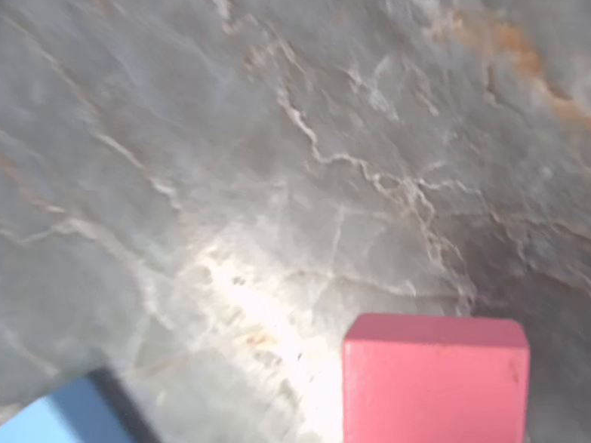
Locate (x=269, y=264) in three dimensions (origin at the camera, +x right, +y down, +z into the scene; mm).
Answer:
(-5, 10, 130)

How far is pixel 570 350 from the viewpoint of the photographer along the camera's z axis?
0.107 m

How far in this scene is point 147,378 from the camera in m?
0.143

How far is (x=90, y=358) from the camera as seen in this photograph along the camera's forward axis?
14.8 cm

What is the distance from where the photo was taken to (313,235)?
0.126 metres

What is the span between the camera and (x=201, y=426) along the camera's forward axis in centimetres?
14.0

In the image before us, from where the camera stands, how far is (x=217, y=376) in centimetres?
13.7

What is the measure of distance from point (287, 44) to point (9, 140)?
74 mm

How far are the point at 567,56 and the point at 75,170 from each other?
119 millimetres

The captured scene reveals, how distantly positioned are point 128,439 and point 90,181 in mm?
63

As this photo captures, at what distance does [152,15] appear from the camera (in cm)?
13.4

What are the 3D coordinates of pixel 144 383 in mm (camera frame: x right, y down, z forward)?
(-38, 41, 144)

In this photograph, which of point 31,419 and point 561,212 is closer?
point 561,212

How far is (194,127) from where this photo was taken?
0.133m

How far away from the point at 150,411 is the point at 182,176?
59 millimetres

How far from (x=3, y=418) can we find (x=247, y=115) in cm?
10.5

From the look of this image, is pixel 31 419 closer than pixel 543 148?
No

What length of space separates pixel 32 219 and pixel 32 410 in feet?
0.145

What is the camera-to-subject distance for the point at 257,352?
133mm

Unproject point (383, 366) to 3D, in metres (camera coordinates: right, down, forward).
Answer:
(0.013, 0.020, 0.073)

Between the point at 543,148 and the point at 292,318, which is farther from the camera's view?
the point at 292,318
